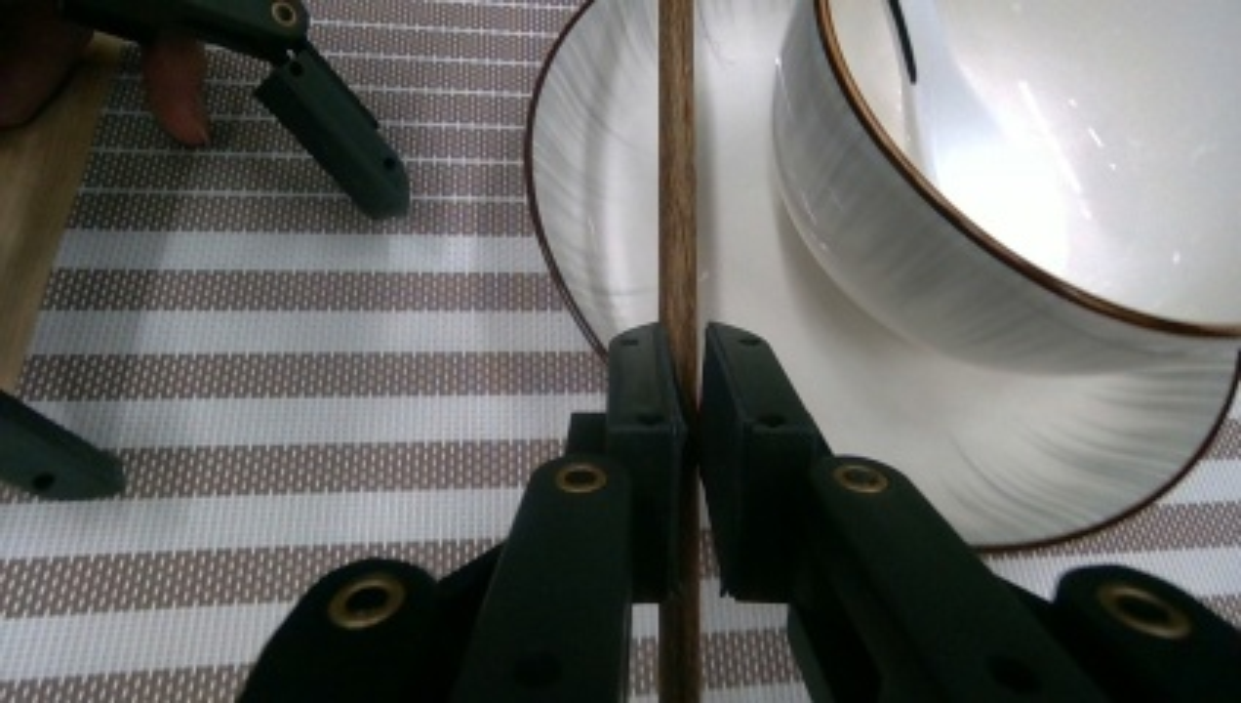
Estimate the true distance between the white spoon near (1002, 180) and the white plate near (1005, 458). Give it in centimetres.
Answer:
6.9
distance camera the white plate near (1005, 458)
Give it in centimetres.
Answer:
15.3
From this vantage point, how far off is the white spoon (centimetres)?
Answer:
15.9
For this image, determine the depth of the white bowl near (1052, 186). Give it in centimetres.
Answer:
15.7
